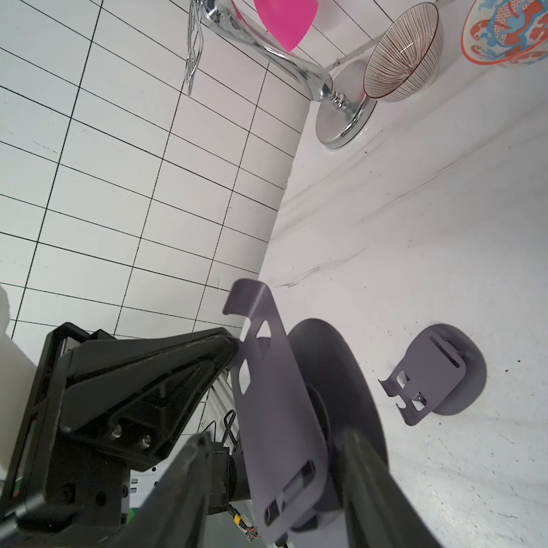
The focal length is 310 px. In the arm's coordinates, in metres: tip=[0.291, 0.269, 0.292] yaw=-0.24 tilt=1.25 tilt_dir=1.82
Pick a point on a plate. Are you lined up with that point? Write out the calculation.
Plate: pixel (277, 403)
Going straight down, the gripper lands at: (311, 450)
Error right in the image ≈ -0.019 m
Error up in the image ≈ 0.016 m
Image right, in the arm's axes = (cos(yaw), sin(yaw)) = (cos(-0.24), sin(-0.24)) = (0.971, -0.238)
Image up, in the arm's axes = (-sin(yaw), cos(yaw)) = (0.238, 0.971)
Move = error right · image right + error up · image up = -0.019 · (0.971, -0.238) + 0.016 · (0.238, 0.971) = (-0.015, 0.020) m
New position = tip + move = (0.291, 0.269) + (-0.015, 0.020) = (0.276, 0.289) m
Distance to move = √((-0.015)² + 0.020²) = 0.025 m
Lined up (within 0.02 m)? 0.025 ≥ 0.02, so no
